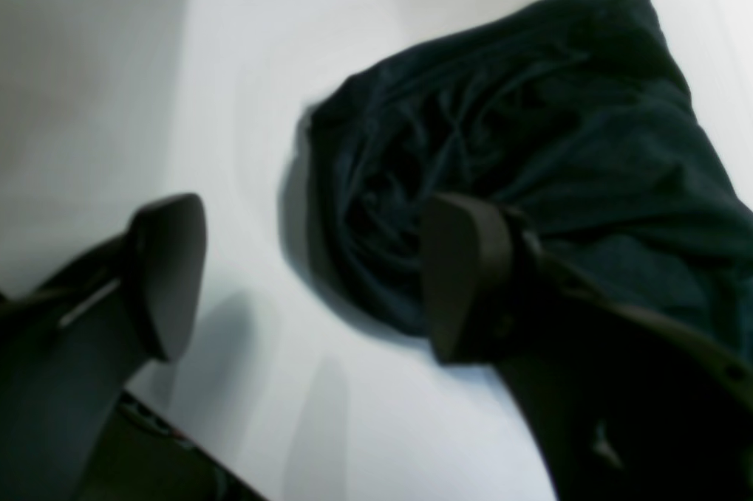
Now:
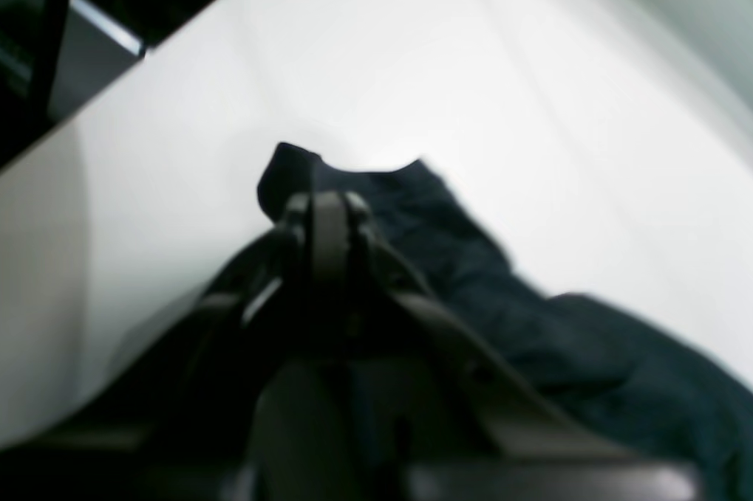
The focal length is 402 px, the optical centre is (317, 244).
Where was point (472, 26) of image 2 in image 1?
out of view
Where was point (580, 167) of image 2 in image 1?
[746, 52]
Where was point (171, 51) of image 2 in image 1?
out of view
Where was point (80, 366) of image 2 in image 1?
[180, 100]
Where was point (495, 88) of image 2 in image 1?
out of view
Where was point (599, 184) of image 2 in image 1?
out of view
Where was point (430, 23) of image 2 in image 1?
out of view
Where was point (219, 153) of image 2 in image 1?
out of view
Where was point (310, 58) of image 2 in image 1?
out of view
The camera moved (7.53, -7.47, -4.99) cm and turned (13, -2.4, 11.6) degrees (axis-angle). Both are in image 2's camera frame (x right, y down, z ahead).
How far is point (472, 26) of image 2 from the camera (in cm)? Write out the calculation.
Same point in image 1: out of view, so can't triangulate
Depth ~ 42.4 cm
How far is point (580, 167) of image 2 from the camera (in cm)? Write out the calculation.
Same point in image 1: (746, 52)
Lens distortion: too large to triangulate
Depth ~ 38.7 cm
